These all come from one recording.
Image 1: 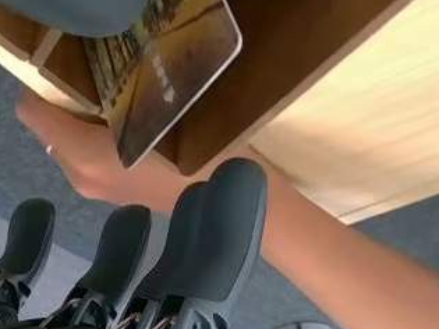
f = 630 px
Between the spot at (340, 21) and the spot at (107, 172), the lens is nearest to the spot at (340, 21).
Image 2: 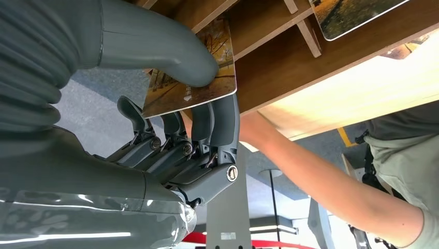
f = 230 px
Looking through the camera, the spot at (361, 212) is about 40.7 cm away.
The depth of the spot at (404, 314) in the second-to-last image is 41.5 cm.
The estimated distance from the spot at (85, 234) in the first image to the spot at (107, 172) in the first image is 146.5 cm.
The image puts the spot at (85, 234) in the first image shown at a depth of 177.6 cm.
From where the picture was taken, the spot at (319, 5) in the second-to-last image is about 17.0 cm away.
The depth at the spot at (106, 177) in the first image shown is 36.5 cm.
